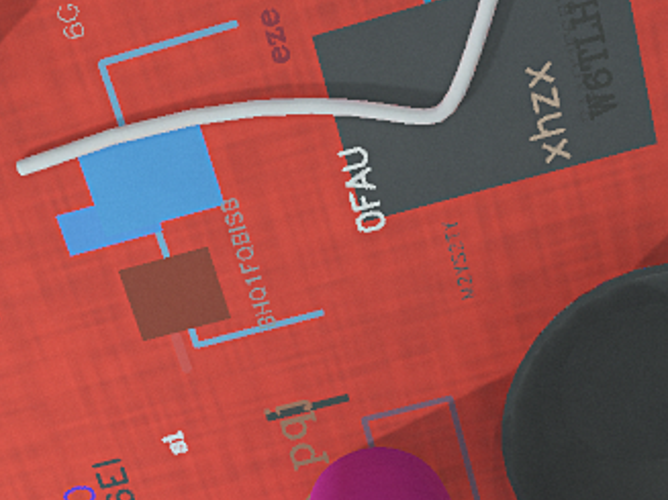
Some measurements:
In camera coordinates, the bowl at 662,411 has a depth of 41.5 cm.
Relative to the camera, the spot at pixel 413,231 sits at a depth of 39.2 cm.
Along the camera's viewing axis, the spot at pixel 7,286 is 39.4 cm out.
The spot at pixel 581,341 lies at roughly 40.4 cm from the camera.
